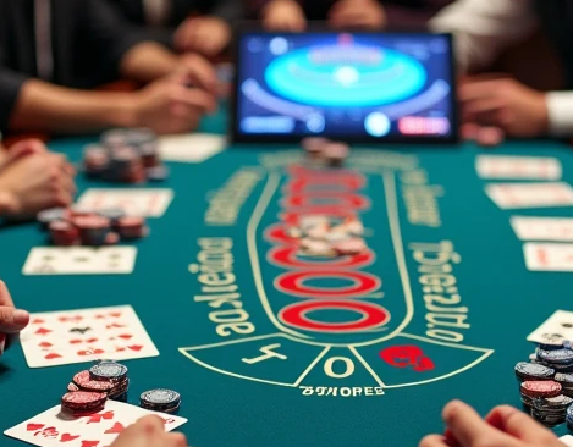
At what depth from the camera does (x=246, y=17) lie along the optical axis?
5.59 meters

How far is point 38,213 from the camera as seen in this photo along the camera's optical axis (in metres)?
2.48

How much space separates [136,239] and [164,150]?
31.6 inches

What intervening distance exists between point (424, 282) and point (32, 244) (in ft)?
2.45

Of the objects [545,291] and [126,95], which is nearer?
[545,291]

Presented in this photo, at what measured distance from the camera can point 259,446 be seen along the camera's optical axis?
1468 mm

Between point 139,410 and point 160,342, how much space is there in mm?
266

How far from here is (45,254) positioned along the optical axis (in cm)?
223

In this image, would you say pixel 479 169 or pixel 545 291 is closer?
pixel 545 291

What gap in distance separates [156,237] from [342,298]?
0.51 meters

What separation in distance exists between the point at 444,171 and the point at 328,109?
0.42 meters

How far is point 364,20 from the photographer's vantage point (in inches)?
162

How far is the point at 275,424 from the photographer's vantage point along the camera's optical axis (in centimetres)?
153

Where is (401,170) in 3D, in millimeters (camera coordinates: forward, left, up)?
(2906, -274, 127)

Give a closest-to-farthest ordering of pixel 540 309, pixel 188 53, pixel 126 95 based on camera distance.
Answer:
pixel 540 309 → pixel 126 95 → pixel 188 53

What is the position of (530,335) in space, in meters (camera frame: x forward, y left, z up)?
(1.84, -0.37, -0.17)

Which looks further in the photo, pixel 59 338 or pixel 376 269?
pixel 376 269

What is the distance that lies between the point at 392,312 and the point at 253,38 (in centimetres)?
154

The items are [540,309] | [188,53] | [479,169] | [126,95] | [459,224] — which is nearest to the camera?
[540,309]

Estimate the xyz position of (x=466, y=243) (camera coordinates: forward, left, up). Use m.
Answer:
(2.33, -0.34, -0.04)

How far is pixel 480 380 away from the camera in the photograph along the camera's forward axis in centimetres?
167

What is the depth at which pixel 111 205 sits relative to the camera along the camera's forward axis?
258cm

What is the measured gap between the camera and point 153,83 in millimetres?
3677
